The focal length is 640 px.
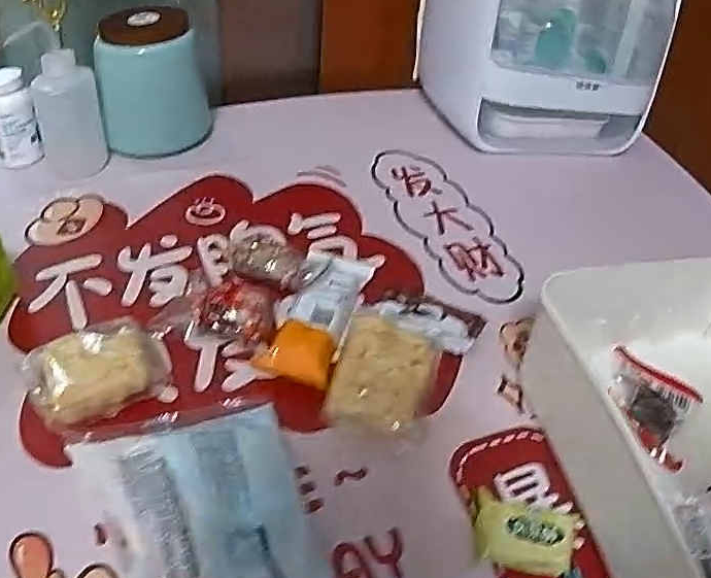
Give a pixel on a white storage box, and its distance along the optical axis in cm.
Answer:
(549,19), 60.4 cm

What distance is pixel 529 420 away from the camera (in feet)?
1.402

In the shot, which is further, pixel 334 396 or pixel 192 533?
pixel 334 396

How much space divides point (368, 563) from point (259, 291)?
203mm

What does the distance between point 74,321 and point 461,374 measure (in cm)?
28.7

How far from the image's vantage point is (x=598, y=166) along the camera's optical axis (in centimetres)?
70.6

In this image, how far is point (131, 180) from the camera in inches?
22.64

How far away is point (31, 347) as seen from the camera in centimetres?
41.7

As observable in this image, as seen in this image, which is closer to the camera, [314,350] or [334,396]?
[334,396]

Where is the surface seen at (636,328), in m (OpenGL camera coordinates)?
(0.229, -0.022, -0.480)

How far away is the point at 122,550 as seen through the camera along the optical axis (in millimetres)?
319

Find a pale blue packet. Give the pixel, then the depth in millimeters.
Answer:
(209, 523), 301 millimeters

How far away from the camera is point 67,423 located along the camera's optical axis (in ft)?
1.176

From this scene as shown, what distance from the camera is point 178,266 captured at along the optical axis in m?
0.495

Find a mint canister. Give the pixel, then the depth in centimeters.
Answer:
(153, 80), 54.9 centimeters

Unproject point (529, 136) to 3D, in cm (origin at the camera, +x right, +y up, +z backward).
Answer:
(19.5, 17.2, -67.3)

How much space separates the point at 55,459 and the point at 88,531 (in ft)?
0.191

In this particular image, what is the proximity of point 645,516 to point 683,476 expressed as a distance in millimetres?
128

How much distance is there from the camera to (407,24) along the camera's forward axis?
2.393ft
